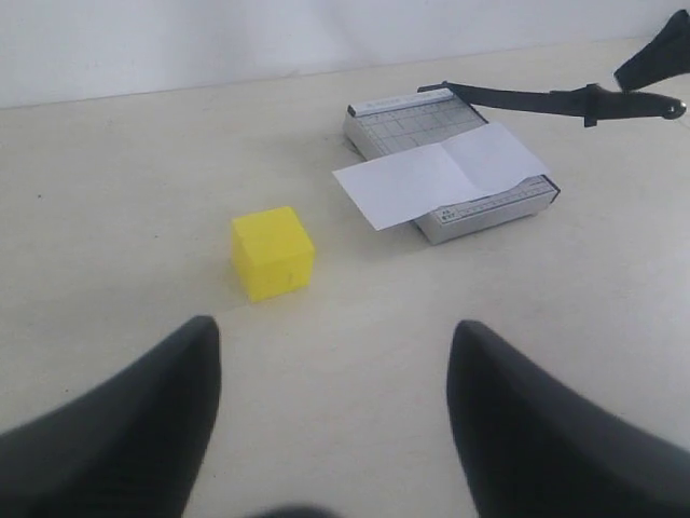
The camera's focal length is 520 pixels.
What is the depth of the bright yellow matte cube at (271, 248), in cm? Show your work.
Actual span ≈ 8.1 cm
Edge pixels: (261, 213), (284, 293)
Apparent span = sqrt((284 - 261)^2 + (293 - 213)^2) = 83 px
Distance from the camera = focal length * actual span / apparent span = 520 * 8.1 / 83 = 50.7 cm
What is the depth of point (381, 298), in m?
0.533
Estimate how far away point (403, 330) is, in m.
0.511
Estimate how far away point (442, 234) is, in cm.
58.1
